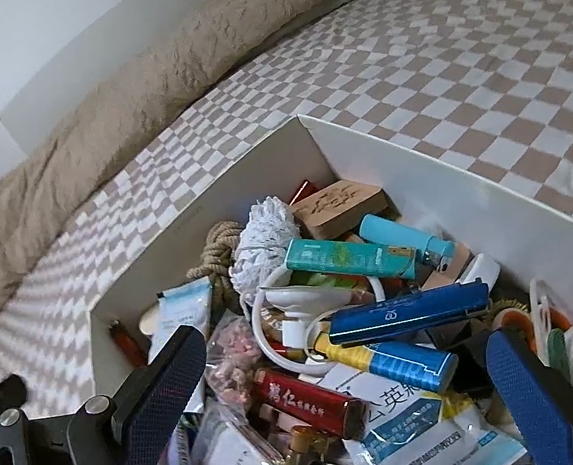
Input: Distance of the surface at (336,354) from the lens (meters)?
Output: 0.175 m
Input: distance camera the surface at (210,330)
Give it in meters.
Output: 0.247 m
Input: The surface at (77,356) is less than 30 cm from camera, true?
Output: No
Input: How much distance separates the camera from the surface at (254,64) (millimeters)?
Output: 848 mm
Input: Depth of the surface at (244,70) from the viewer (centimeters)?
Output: 85.6 cm
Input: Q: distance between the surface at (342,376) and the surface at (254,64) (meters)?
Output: 0.852 m
